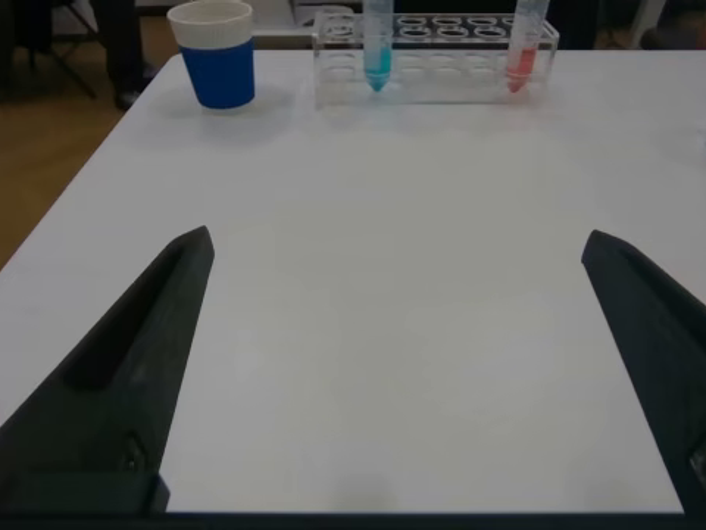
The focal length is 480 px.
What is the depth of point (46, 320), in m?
0.283
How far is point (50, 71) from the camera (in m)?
2.385
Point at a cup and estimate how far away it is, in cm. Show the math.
Location: (230, 71)
Endpoints: (182, 55), (251, 53)
Apparent size = √((251 - 182)² + (55 - 53)²) = 69 px
Real size ≈ 6.3 cm
Depth = focal length × real size / apparent size = 480 × 6.3 / 69 = 43.8 cm
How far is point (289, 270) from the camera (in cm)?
31.5
